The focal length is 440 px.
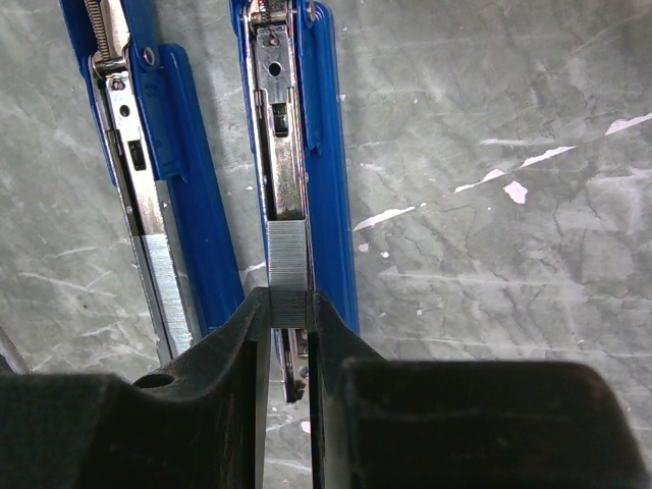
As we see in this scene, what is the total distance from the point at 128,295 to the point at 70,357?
55 millimetres

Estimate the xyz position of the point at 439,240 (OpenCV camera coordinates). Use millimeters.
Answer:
(44, -1, 174)

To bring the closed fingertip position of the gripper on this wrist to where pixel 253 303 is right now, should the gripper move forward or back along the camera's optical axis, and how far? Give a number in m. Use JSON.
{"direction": "back", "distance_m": 0.026}

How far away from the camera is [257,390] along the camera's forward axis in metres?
0.093

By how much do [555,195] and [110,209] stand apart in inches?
7.12

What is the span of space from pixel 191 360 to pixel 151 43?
0.389ft

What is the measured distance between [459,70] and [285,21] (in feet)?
0.204

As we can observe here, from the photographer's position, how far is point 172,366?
8.1cm

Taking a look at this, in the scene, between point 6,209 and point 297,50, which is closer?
point 297,50

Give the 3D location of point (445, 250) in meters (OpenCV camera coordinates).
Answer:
(0.047, 0.002, 0.175)

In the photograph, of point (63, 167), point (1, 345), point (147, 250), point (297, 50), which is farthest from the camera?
point (1, 345)

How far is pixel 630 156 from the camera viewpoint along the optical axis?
15.4 centimetres

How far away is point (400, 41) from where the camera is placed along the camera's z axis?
153 millimetres

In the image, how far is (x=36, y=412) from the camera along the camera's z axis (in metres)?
0.031

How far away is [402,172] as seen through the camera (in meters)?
0.168

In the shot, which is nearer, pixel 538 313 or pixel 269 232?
pixel 269 232

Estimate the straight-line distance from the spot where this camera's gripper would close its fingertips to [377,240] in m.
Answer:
0.047

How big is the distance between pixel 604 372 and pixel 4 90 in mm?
276

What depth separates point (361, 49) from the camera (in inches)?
6.14

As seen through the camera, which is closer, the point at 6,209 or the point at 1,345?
the point at 6,209

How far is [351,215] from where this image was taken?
0.176 m

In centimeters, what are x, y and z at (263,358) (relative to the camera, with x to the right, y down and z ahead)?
(-1.5, 2.7, 10.4)

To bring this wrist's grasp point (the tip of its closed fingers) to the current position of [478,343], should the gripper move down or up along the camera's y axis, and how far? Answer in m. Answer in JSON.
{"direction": "down", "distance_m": 0.023}

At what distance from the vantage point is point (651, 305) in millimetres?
169

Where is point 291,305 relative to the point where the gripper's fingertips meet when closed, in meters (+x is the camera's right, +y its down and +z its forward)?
(0.000, 0.003, 0.001)

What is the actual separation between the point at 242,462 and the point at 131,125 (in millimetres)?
122

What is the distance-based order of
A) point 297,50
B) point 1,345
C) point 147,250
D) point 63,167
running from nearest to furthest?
point 297,50 → point 147,250 → point 63,167 → point 1,345
